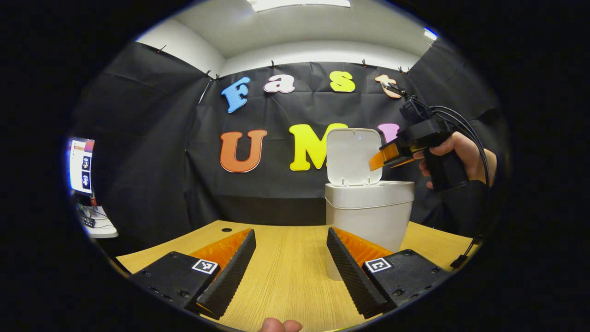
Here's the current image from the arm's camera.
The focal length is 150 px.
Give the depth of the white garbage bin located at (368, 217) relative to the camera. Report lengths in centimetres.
23.1
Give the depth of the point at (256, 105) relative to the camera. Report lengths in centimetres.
86.3
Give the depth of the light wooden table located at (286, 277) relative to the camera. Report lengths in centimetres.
28.9
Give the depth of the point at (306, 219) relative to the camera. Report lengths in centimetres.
72.9
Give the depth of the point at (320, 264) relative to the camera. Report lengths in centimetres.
35.3
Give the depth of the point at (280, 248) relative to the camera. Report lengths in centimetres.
46.2
